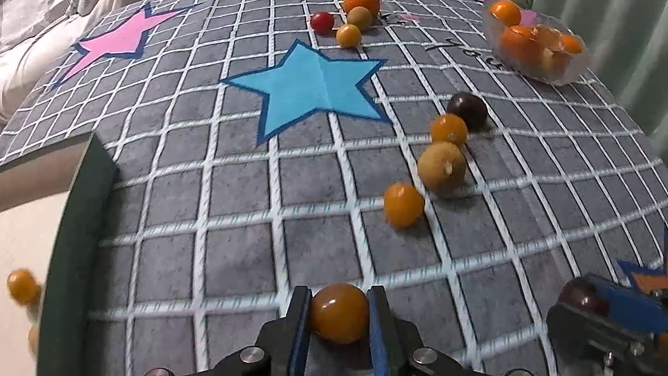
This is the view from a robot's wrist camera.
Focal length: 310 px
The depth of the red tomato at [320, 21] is 10.0 in.
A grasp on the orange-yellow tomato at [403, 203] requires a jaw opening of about 0.8 in.
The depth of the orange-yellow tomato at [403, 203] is 5.8 in.
